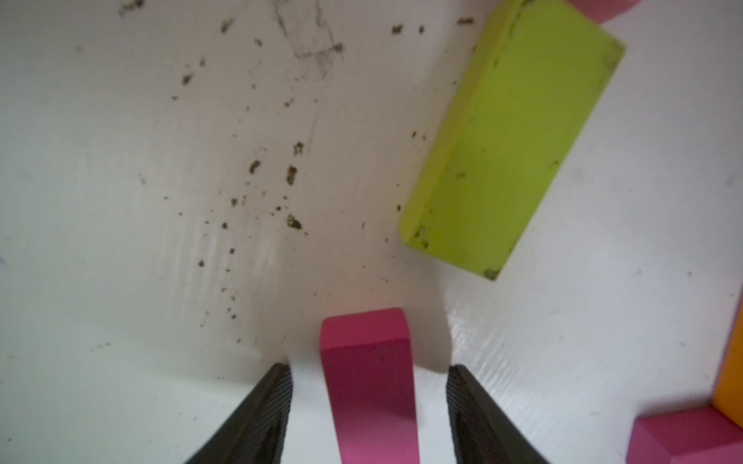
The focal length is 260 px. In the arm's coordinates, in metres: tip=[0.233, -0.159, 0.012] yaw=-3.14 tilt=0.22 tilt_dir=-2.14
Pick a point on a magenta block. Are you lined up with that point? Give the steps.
Magenta block: at (367, 382)
Where the gripper would land: (370, 377)
Gap right in the image ≈ -0.003 m
Gap up in the image ≈ 0.012 m
Image right, in the arm's axes = (cos(yaw), sin(yaw)) = (cos(-3.14), sin(-3.14)) = (-1.000, -0.002)
Image up, in the arm's axes = (-sin(yaw), cos(yaw)) = (0.002, -1.000)
Move = gap right × image right + gap up × image up = -0.003 × (-1.000, -0.002) + 0.012 × (0.002, -1.000) = (0.003, -0.012) m
New position = tip + move = (0.233, -0.159) + (0.003, -0.012) = (0.236, -0.171) m
Length of the move = √(0.003² + (-0.012)²) = 0.012 m
Lined up (within 0.02 m)? 0.012 < 0.02, so yes
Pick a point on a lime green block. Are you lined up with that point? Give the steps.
Lime green block: at (510, 139)
Where the gripper would land: (370, 377)
Gap right in the image ≈ 0.033 m
Gap up in the image ≈ 0.078 m
Image right, in the arm's axes = (cos(yaw), sin(yaw)) = (cos(-3.14), sin(-3.14)) = (-1.000, -0.002)
Image up, in the arm's axes = (-sin(yaw), cos(yaw)) = (0.002, -1.000)
Move = gap right × image right + gap up × image up = 0.033 × (-1.000, -0.002) + 0.078 × (0.002, -1.000) = (-0.033, -0.078) m
New position = tip + move = (0.233, -0.159) + (-0.033, -0.078) = (0.200, -0.237) m
Length of the move = √((-0.033)² + (-0.078)²) = 0.085 m
Lined up (within 0.02 m)? 0.085 ≥ 0.02, so no
